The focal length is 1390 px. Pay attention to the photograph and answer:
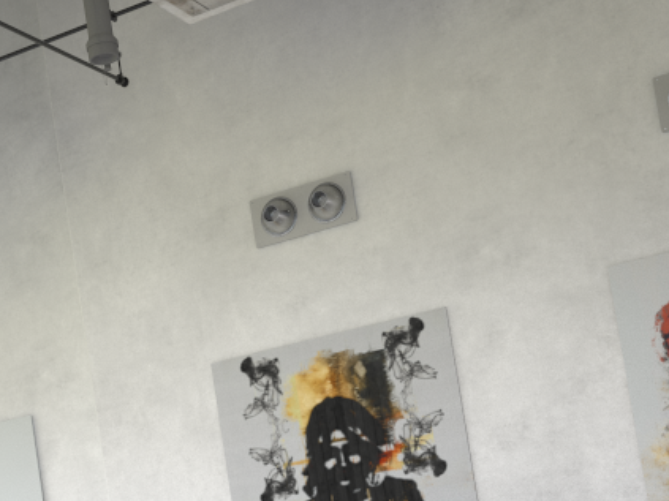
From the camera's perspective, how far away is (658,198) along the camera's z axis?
12.0 meters

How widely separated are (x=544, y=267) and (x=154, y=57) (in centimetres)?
449

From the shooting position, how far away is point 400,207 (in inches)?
506

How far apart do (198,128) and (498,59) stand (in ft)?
9.63

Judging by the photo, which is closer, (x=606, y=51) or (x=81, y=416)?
(x=606, y=51)

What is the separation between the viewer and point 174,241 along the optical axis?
13.7 meters

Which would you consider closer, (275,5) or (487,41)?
(487,41)

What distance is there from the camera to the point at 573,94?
40.7 feet

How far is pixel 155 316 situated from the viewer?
44.9ft

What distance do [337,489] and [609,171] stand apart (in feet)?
11.7

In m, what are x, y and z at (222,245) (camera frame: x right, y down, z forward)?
(-1.07, -0.05, 13.50)

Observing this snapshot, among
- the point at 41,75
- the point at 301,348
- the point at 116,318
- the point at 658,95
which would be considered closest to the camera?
the point at 658,95

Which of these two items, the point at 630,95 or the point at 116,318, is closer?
the point at 630,95

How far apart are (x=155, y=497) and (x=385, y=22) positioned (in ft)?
16.0

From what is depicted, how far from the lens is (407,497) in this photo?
12.4 meters

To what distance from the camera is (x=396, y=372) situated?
41.4 ft

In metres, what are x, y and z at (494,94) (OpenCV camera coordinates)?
(1.34, -1.30, 12.68)

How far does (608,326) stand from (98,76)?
572 centimetres

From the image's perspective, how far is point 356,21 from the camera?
43.6 feet

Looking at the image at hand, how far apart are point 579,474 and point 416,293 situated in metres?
2.16

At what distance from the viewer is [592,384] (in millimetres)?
11945

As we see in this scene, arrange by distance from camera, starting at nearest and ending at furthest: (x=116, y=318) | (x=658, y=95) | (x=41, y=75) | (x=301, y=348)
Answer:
1. (x=658, y=95)
2. (x=301, y=348)
3. (x=116, y=318)
4. (x=41, y=75)

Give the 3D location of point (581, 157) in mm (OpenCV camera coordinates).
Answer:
(2026, -732, 12297)
